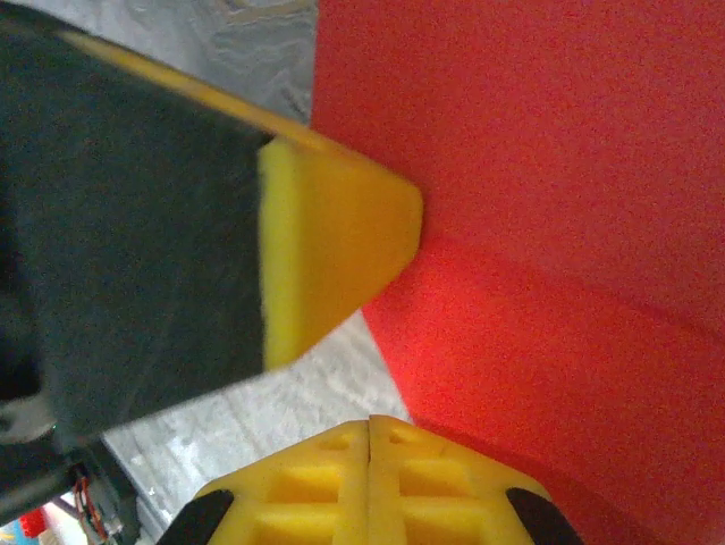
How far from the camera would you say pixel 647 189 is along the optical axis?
6.2 cm

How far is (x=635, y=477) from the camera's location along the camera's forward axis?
7.3 cm

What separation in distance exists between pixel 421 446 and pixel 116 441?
0.958 feet

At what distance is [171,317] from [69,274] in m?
0.01

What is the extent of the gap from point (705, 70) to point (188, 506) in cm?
8.9

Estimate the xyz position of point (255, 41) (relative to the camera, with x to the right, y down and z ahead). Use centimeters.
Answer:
(-2.7, -5.8, 11.0)

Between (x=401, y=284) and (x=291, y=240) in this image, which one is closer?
(x=291, y=240)

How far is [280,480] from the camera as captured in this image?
0.07 m

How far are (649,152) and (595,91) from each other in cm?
1.2

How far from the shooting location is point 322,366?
0.12 meters

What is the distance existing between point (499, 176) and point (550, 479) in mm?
58

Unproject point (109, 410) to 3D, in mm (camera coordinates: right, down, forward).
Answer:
(-38, 21, 66)

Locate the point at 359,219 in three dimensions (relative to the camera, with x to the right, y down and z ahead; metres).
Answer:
(-0.001, -0.008, 0.071)

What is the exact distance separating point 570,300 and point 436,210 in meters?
0.03

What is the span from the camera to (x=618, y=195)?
0.07m

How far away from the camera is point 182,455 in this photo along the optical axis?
0.22 m

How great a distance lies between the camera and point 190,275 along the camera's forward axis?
6.0cm

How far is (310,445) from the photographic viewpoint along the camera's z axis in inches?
3.09

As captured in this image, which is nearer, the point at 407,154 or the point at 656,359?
the point at 656,359

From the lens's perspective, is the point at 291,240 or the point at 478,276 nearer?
the point at 291,240

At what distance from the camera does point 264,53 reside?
0.11m
